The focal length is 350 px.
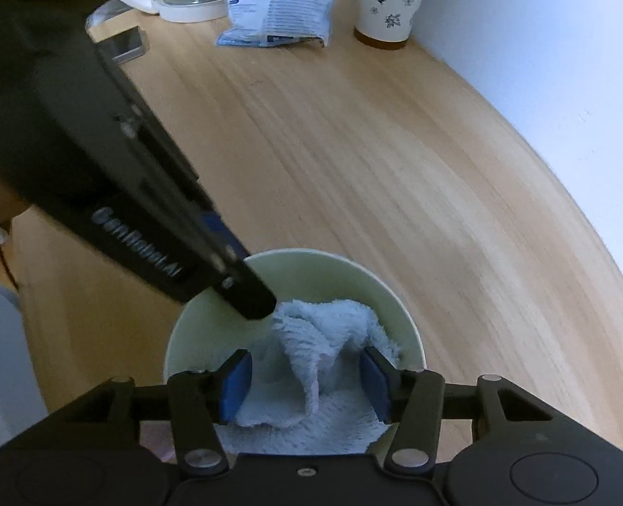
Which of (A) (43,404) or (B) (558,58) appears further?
(B) (558,58)

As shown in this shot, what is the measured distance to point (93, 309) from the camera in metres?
0.219

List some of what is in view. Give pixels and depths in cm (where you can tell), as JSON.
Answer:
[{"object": "bowl", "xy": [371, 287], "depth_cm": 14.7}, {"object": "cloth", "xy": [311, 341]}, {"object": "phone", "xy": [124, 45], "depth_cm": 34.3}]

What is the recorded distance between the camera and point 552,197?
28.0 cm

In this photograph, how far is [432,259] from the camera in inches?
9.68

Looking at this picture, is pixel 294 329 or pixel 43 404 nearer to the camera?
pixel 294 329

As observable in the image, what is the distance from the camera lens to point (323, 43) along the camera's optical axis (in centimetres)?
35.3

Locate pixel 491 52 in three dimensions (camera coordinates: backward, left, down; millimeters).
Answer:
(-333, -217, -248)

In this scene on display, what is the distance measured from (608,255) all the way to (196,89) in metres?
0.449

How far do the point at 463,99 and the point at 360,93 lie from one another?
0.117 metres

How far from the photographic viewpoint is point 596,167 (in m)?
0.277

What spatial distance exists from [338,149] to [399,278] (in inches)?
4.73

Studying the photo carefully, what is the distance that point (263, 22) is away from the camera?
34.0 centimetres

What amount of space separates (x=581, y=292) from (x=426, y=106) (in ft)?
0.754

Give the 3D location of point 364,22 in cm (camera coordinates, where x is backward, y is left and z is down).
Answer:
(-34.8, -6.2, -27.6)

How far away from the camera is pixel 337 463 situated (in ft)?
0.174

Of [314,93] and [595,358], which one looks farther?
[314,93]

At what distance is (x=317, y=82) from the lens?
1.056 ft
